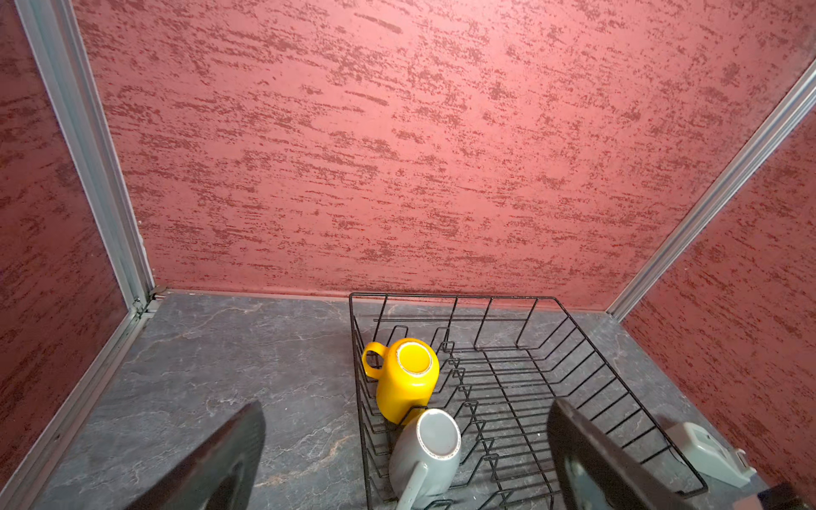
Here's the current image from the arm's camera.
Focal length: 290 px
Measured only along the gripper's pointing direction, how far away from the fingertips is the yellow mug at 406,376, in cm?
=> 20.7 cm or so.
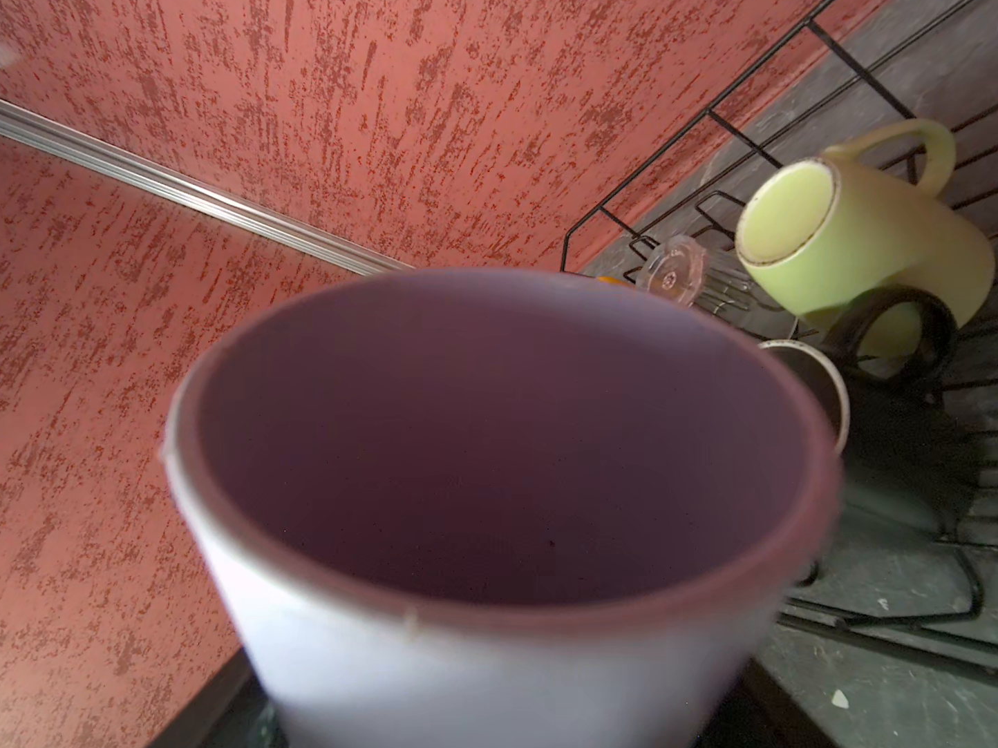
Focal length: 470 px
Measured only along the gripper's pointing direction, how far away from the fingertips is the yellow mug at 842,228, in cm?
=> 16.3 cm or so.
